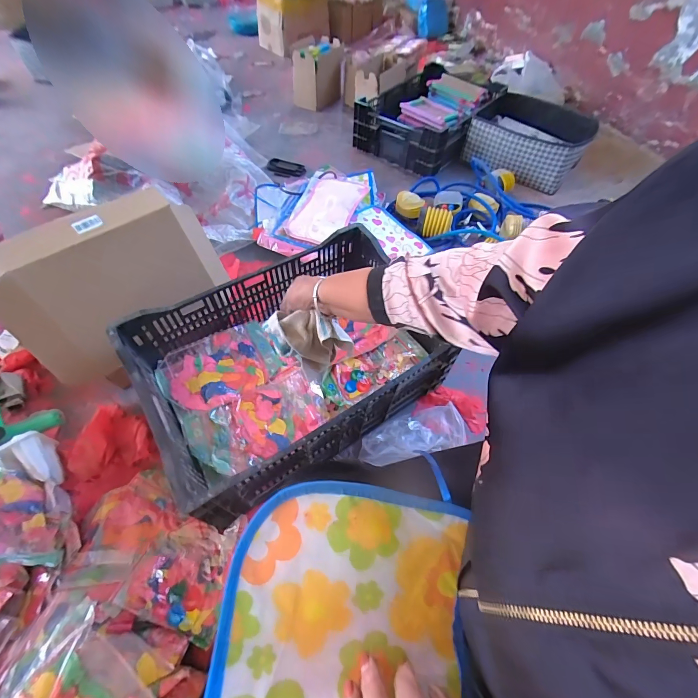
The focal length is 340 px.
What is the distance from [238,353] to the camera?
31.93 inches

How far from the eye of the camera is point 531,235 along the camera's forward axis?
26.2 centimetres

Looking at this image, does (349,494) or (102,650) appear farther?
(102,650)

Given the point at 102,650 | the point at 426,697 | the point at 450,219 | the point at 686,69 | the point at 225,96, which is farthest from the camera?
the point at 225,96

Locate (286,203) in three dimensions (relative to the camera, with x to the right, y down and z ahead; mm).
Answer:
(-214, -500, 1174)

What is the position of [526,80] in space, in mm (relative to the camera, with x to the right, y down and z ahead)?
(867, -1310, 1660)

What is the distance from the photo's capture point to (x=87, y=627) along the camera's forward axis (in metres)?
0.506

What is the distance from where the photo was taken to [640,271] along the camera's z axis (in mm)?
169

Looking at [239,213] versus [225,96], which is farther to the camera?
[225,96]

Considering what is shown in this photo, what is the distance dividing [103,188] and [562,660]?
1499 mm

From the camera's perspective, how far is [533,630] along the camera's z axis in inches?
6.44

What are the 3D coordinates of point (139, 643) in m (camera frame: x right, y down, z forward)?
(-0.326, 0.459, 0.531)

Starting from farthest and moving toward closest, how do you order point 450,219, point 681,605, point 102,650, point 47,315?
1. point 450,219
2. point 47,315
3. point 102,650
4. point 681,605

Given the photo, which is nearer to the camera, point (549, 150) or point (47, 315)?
point (47, 315)

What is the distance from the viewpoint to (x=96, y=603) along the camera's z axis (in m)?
0.537

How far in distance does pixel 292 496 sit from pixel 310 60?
208.5 cm

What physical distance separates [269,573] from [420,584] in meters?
0.127

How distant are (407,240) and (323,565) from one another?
41.26 inches

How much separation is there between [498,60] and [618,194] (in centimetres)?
115.8

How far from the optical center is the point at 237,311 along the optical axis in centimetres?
81.1

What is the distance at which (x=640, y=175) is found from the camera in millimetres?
1565

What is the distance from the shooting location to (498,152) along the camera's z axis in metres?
1.349

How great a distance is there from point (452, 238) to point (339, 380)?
2.306 ft
